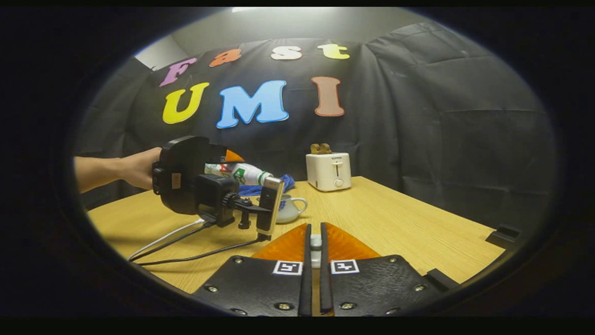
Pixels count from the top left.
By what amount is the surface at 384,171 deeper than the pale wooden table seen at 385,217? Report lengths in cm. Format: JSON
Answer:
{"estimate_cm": 43.2}
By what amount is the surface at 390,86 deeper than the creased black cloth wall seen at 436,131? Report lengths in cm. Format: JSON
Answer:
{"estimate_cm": 14.8}
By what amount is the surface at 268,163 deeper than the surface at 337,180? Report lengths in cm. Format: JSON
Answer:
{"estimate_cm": 21.2}
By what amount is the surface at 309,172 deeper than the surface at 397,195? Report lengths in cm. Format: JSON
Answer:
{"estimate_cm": 27.4}
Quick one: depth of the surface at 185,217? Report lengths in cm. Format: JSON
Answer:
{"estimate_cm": 35.2}
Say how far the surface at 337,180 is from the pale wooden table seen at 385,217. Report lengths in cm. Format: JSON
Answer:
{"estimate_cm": 27.4}
